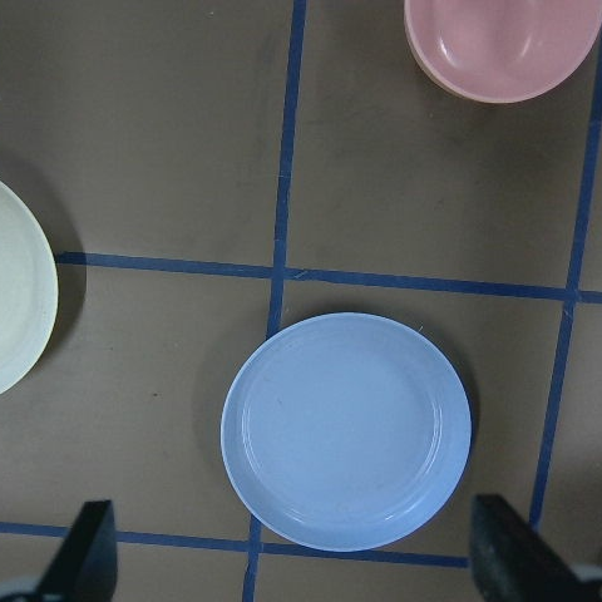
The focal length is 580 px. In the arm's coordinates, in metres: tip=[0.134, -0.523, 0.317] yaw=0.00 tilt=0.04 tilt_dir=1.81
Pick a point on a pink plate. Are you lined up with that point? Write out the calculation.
Pink plate: at (489, 50)
Where the gripper would land: (266, 345)
Error right in the picture ≈ 0.174 m
Error up in the picture ≈ 0.222 m
Picture right, in the arm's axes = (cos(yaw), sin(yaw)) = (cos(0.00), sin(0.00)) = (1.000, 0.000)
Picture up, in the arm's axes = (-sin(yaw), cos(yaw)) = (0.000, 1.000)
Move = error right · picture right + error up · picture up = 0.174 · (1.000, 0.000) + 0.222 · (0.000, 1.000) = (0.174, 0.222) m
Target = tip + move = (0.134, -0.523) + (0.174, 0.222) = (0.308, -0.301) m
Length of the move = √(0.174² + 0.222²) = 0.282 m
Lined up (within 0.02 m)? 0.282 ≥ 0.02, so no
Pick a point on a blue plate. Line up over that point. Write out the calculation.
Blue plate: at (348, 423)
Where the gripper would land: (266, 345)
Error right in the picture ≈ 0.067 m
Error up in the picture ≈ -0.069 m
Picture right, in the arm's axes = (cos(yaw), sin(yaw)) = (cos(0.00), sin(0.00)) = (1.000, 0.000)
Picture up, in the arm's axes = (-sin(yaw), cos(yaw)) = (0.000, 1.000)
Move = error right · picture right + error up · picture up = 0.067 · (1.000, 0.000) + (-0.069) · (0.000, 1.000) = (0.067, -0.069) m
Target = tip + move = (0.134, -0.523) + (0.067, -0.069) = (0.201, -0.592) m
Length of the move = √(0.067² + (-0.069)²) = 0.096 m
Lined up already (within 0.02 m)? 0.096 ≥ 0.02, so no
